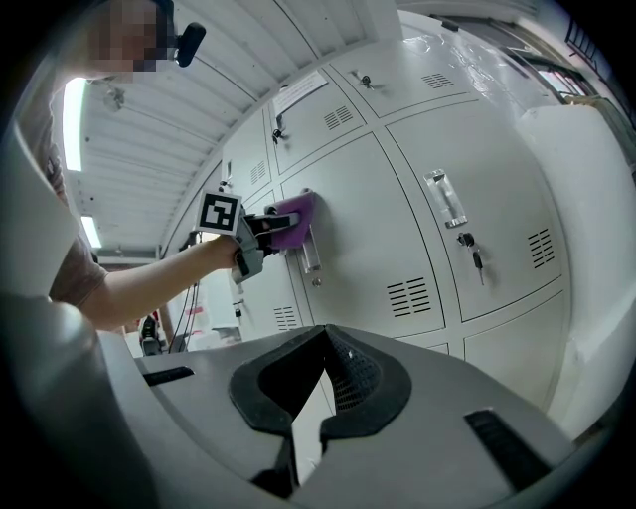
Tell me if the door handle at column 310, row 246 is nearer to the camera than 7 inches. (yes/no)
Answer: no
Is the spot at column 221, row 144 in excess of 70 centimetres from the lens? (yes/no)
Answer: yes
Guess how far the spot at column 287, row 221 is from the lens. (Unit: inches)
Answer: 11.2 inches
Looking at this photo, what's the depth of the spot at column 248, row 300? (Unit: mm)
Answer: 423 millimetres
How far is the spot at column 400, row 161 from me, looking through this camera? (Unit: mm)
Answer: 246 millimetres
